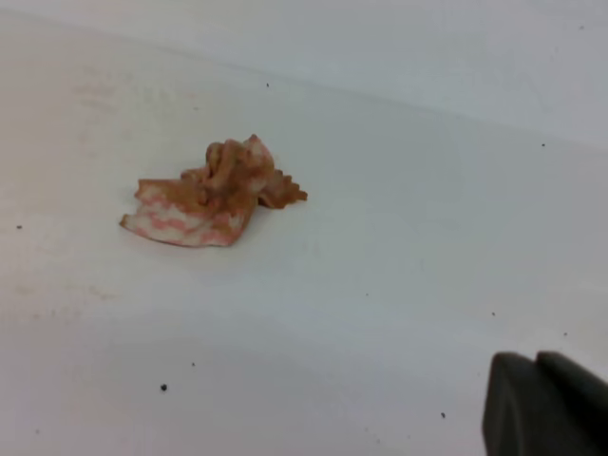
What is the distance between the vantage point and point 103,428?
0.262 metres

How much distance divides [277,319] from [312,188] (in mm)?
145

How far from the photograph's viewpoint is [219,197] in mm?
363

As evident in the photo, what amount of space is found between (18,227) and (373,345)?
0.223 metres

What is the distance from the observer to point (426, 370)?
0.319 meters

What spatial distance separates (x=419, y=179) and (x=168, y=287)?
0.246m

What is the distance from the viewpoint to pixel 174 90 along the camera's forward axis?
53.0cm

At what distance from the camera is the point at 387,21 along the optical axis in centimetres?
55.7

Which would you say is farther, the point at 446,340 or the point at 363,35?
the point at 363,35

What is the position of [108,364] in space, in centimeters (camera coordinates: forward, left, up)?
(28.9, 9.2, -5.9)

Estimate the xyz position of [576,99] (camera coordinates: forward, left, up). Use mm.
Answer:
(573, -278, 143)

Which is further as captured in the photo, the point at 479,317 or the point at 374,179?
the point at 374,179

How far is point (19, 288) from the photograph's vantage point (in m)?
0.316

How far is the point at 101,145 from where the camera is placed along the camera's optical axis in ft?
1.432

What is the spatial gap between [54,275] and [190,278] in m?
0.075

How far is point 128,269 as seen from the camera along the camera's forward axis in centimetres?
34.2

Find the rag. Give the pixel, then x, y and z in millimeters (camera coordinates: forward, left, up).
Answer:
(214, 196), at (360, 50, 30)

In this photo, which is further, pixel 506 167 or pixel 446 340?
pixel 506 167
